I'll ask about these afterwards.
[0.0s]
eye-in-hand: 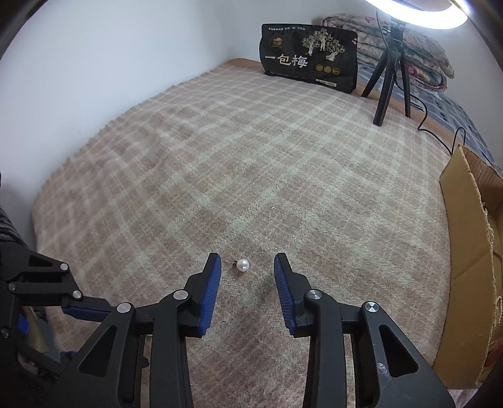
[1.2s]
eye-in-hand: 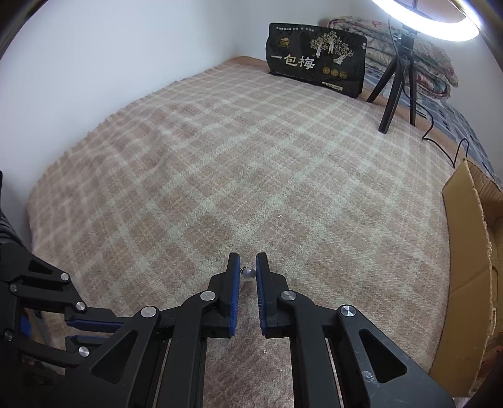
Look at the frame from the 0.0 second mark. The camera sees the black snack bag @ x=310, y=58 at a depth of 31.4 centimeters.
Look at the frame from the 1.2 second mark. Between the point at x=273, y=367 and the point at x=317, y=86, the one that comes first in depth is the point at x=273, y=367.
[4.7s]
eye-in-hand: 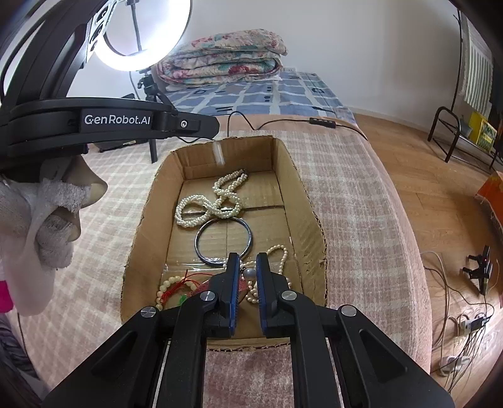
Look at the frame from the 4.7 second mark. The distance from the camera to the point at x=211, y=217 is 25.4 centimeters.
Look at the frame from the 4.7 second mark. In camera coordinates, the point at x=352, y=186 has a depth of 27.2 centimeters.
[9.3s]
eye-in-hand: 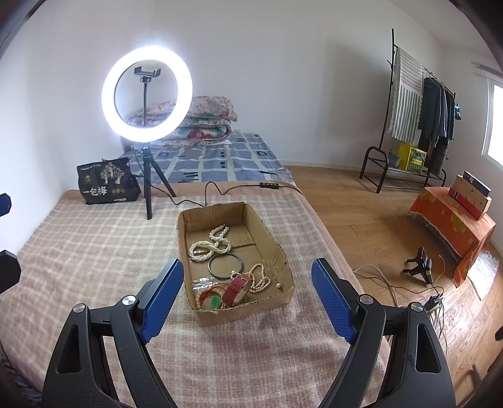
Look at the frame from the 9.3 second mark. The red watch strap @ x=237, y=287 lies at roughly 27.2 centimeters from the camera.
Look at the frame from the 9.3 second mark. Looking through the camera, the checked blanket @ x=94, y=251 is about 36.5 centimeters away.
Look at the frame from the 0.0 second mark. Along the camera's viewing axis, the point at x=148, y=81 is 37.0 centimeters out.
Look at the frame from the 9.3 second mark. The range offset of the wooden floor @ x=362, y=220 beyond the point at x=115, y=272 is 80.2 centimeters.
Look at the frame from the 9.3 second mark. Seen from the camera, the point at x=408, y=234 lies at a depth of 100.7 centimeters.
